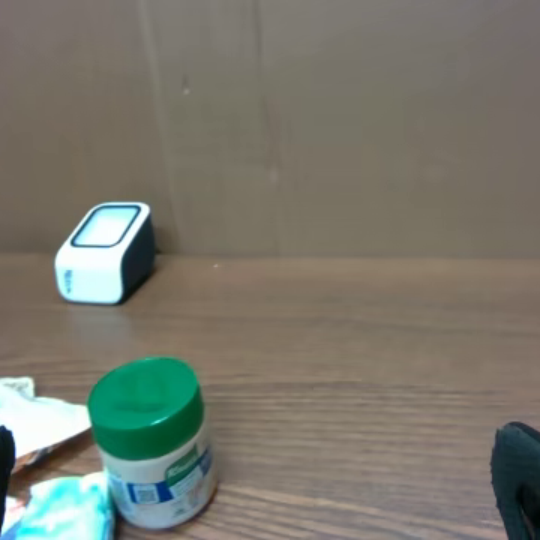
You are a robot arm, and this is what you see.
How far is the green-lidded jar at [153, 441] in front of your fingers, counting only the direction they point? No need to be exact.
0.13 m

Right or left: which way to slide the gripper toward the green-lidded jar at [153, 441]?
left

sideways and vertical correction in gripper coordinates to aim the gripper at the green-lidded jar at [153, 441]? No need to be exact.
left 0.06 m, down 0.12 m

